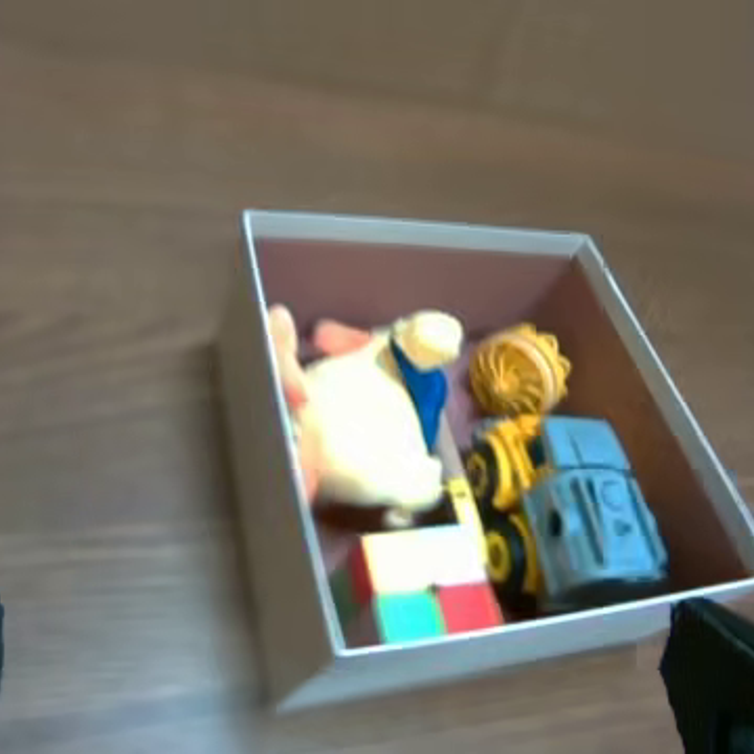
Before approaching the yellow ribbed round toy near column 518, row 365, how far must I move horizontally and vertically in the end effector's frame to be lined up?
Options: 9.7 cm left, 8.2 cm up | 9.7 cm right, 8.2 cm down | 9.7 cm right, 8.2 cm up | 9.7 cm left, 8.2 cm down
9.7 cm right, 8.2 cm down
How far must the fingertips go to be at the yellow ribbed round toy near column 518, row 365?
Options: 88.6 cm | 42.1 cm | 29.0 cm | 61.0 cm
29.0 cm
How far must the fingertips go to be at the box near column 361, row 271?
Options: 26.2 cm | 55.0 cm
26.2 cm
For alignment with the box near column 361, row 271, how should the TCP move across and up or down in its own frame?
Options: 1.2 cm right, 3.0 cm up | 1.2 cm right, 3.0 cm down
1.2 cm right, 3.0 cm down
